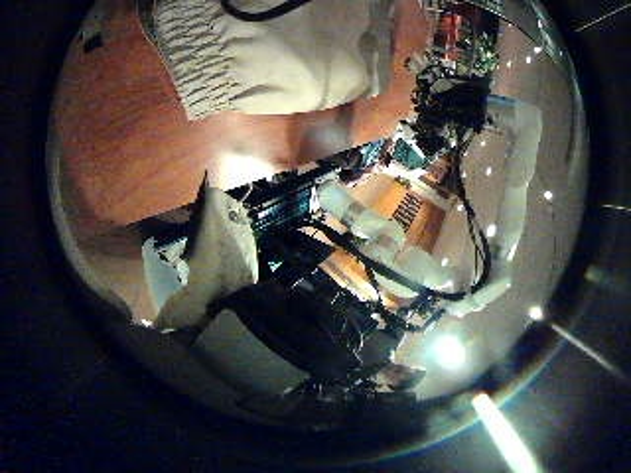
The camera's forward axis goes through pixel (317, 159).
1. Pick the farther one: pixel x=280, y=46 or pixel x=415, y=156.
pixel x=415, y=156
2. What depth does the camera see pixel x=206, y=142 at?
0.157 m
3. How far from pixel x=273, y=46 is pixel x=444, y=219?
6.268 m
4. is the camera less than 0.6 m away from pixel x=359, y=135
Answer yes or no.
yes
5. What is the distance between the camera and pixel x=385, y=255?
0.333 m
6. Looking at this photo, is pixel x=273, y=46 or pixel x=444, y=219 farther from where the picture was taken?
pixel x=444, y=219
7. Tell me how far it is between pixel x=359, y=135 and pixel x=385, y=255.
0.347 m
8. I want to know how far pixel x=206, y=142 is from pixel x=280, y=46.
0.146 m
